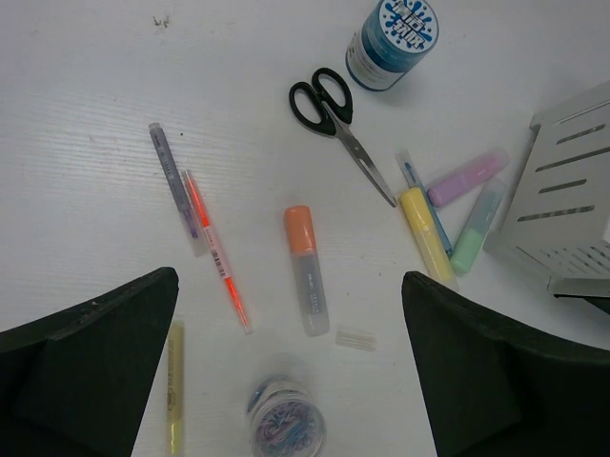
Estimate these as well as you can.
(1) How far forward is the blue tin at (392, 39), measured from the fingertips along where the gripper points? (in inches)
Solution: about 10.1 in
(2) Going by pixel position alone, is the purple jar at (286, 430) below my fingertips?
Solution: yep
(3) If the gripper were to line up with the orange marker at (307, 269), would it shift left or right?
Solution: right
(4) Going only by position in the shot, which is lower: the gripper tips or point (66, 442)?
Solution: point (66, 442)
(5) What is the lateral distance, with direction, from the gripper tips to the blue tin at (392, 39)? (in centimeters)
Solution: right by 8.4 cm
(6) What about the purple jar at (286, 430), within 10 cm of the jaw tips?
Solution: nope
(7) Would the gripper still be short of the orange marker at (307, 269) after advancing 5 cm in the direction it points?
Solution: yep
